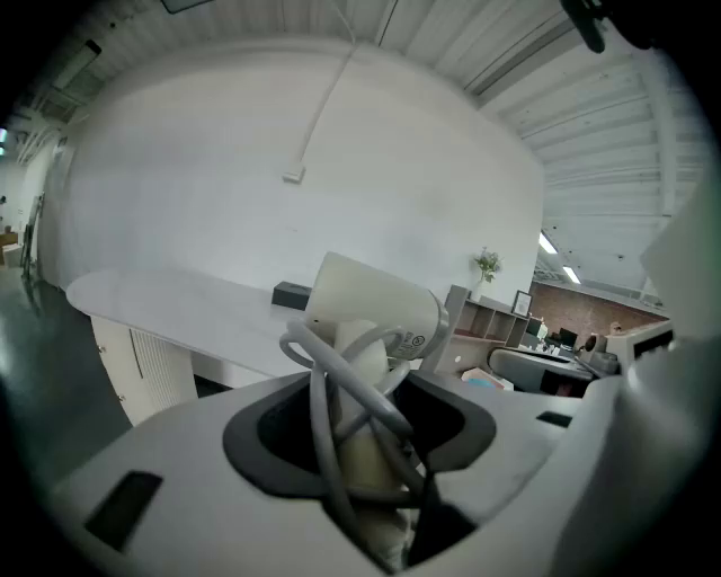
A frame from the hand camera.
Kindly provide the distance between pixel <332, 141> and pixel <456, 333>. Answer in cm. 125.2 centimetres
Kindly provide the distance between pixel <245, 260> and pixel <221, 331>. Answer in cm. 46.7 centimetres
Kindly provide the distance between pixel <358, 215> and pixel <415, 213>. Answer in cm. 30.1 centimetres
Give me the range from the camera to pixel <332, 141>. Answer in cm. 66.4 centimetres
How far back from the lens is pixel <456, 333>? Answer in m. 0.944 metres
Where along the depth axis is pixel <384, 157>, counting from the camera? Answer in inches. 28.6 inches
